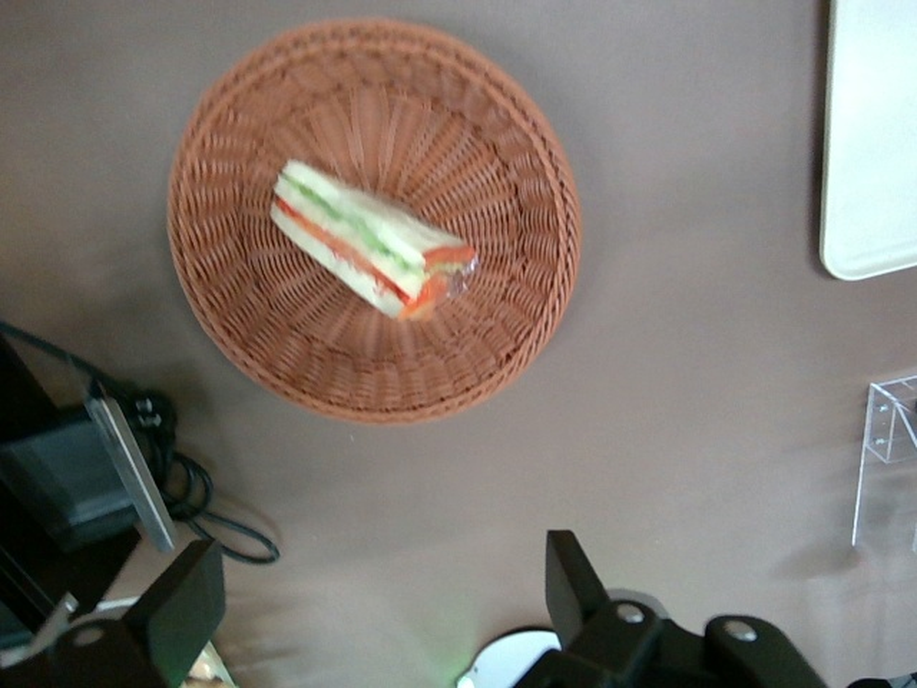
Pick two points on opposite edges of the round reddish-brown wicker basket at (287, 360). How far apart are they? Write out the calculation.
Physical span: about 28.8 cm
Edge pixels: (168, 222), (579, 222)
Span in the image = 579 - 168 = 411 px
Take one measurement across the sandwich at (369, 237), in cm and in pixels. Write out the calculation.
Physical span: about 6.7 cm
Edge pixels: (345, 284), (387, 203)
Span in the image = sqrt((387 - 345)^2 + (284 - 203)^2) = 91 px
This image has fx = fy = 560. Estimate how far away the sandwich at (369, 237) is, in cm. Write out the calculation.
Depth = focal length * physical span / span in the image = 560 * 6.7 / 91 = 41.2 cm
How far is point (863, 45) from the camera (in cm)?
39.7
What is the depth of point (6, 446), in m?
0.43
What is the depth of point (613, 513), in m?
0.58
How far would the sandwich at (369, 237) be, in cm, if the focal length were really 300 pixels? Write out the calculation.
Depth = focal length * physical span / span in the image = 300 * 6.7 / 91 = 22.1 cm
